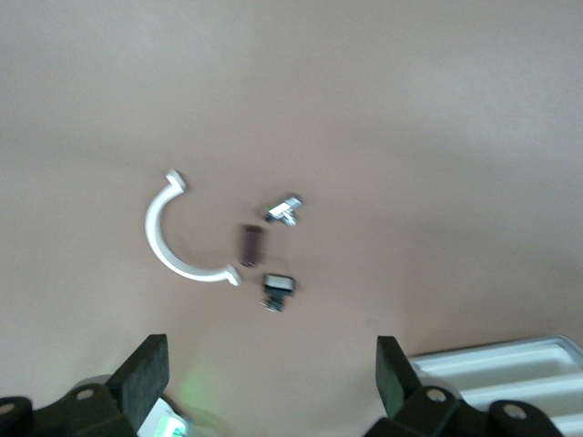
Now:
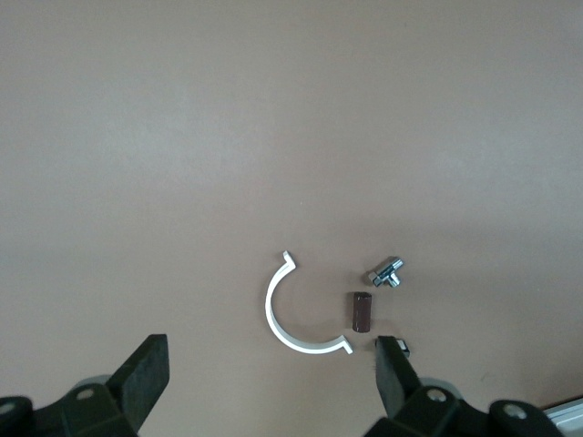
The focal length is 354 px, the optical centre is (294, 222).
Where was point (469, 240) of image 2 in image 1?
[378, 188]
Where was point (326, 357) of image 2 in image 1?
[211, 285]
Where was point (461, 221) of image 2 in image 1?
[372, 166]
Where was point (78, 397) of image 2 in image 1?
on the gripper
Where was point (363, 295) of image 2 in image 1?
[254, 230]
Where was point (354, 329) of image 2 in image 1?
[243, 262]
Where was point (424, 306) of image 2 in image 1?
[319, 249]
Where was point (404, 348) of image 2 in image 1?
[291, 286]
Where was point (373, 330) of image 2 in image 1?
[263, 265]
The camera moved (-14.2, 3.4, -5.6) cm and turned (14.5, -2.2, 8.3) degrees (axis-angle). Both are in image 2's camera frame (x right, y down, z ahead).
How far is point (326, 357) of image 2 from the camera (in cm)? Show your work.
Same point in image 1: (211, 285)
Lens distortion: small
With the camera's turn undone = (211, 285) rotated by (-14.5, 2.2, -8.3) degrees = (236, 394)
Disparity in x = 236 - 326 = -90 px
Pixels from centre = 236 - 294 = -58 px
Depth = (focal length × move right - pixels from centre × move ahead) / disparity = (354 × (-14.2) - (-58) × (-5.6)) / (-90) = (-5026.8 - 324.8) / (-90) = -5351.6 / (-90) = 59.5 cm
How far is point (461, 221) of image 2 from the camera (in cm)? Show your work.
Same point in image 1: (372, 166)
Lens distortion: small
With the camera's turn undone = (372, 166) rotated by (-14.5, 2.2, -8.3) degrees = (383, 244)
Disparity in x = 383 - 461 = -78 px
Pixels from centre = 383 - 294 = 89 px
Depth = (focal length × move right - pixels from centre × move ahead) / disparity = (354 × (-14.2) - 89 × (-5.6)) / (-78) = (-5026.8 - (-498.4)) / (-78) = -4528.4 / (-78) = 58.1 cm
